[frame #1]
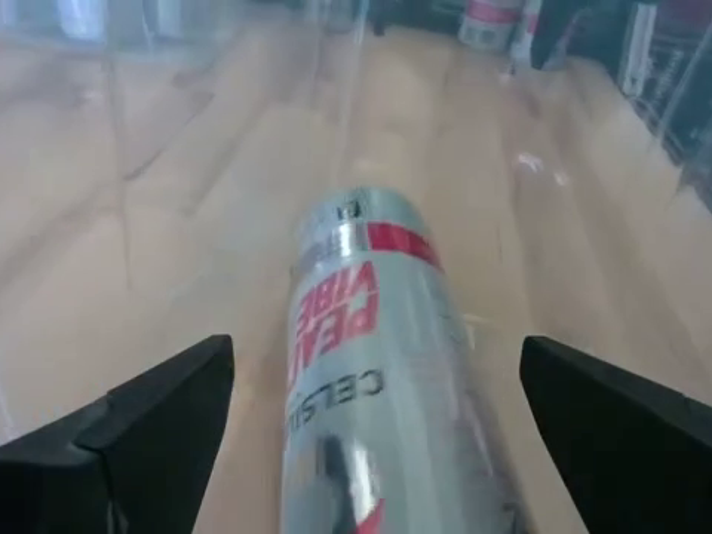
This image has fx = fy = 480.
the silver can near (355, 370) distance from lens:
4.5 in
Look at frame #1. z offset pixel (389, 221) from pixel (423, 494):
3.0 in
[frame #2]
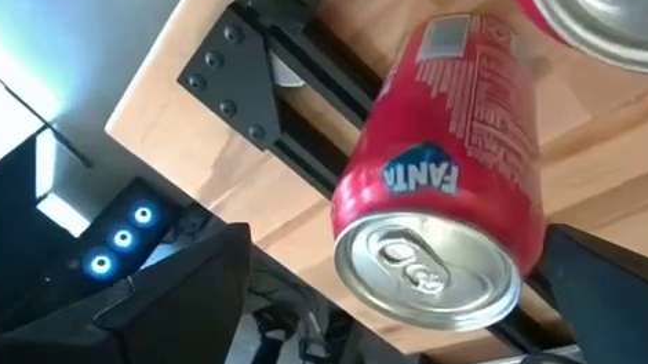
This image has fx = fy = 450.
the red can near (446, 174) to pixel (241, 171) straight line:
8.6 in
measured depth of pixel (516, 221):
4.3 in
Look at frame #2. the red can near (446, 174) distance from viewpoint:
4.4 in
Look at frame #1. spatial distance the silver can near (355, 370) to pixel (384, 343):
0.4 in
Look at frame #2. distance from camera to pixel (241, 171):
12.2 in
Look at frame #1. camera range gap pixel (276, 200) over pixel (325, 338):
5.8 in
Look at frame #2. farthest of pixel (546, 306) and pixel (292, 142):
pixel (546, 306)
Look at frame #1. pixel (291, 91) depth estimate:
15.4 in
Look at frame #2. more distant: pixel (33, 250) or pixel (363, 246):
pixel (33, 250)
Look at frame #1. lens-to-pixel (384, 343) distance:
4.7 in
